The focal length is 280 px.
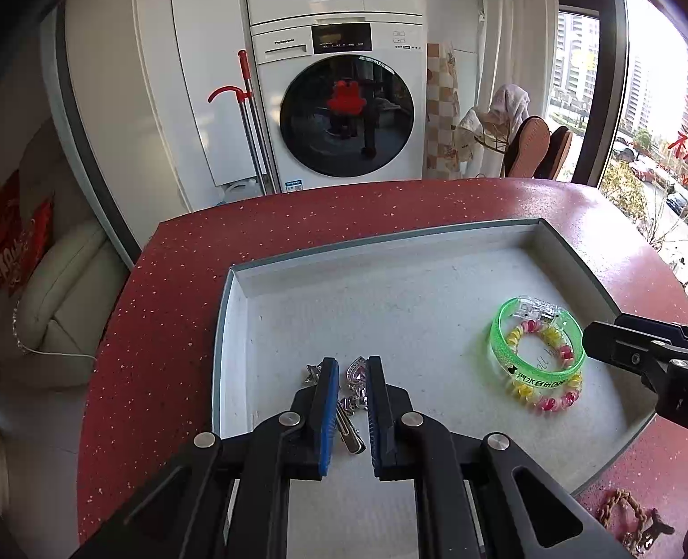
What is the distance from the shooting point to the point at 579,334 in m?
0.140

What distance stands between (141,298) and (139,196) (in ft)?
2.160

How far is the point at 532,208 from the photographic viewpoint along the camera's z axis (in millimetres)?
293

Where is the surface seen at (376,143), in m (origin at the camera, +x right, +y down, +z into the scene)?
(0.121, -0.527, 0.976)

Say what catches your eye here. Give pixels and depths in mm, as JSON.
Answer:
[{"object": "white washing machine", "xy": [345, 99], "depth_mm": 826}, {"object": "shallow grey tray", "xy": [242, 274], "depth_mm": 204}]

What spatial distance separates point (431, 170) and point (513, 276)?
110.9cm

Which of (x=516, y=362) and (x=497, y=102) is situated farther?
(x=497, y=102)

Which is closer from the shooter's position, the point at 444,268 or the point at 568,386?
the point at 568,386

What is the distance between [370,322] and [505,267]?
0.136 meters

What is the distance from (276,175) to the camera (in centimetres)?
103.3

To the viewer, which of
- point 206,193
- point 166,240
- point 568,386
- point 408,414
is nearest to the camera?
point 408,414

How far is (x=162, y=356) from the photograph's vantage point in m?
0.192

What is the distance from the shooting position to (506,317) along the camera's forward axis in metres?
0.179

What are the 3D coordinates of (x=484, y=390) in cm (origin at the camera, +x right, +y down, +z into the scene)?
(8.8, 6.9, 14.8)

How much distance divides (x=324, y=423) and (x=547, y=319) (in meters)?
0.181

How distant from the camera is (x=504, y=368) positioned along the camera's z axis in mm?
147

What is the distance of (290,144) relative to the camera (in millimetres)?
938

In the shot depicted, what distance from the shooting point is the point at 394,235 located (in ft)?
0.686
